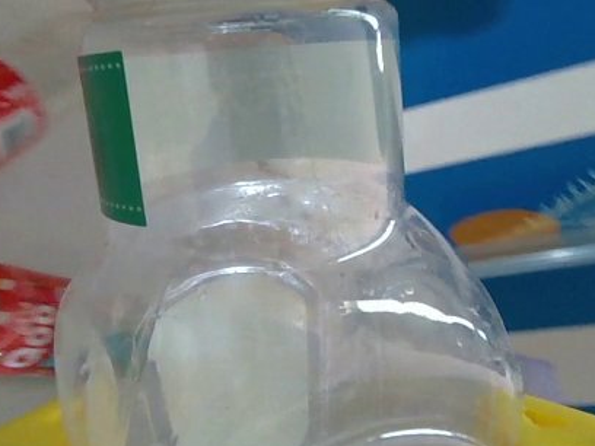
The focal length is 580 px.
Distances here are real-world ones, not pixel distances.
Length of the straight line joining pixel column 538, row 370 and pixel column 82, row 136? 71.5 cm
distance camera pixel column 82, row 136 45.1 cm
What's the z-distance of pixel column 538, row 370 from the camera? 84.3 cm
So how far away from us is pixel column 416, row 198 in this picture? 80.6 cm
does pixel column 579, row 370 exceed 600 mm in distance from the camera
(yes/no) Yes
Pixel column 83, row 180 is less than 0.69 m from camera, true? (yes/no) Yes
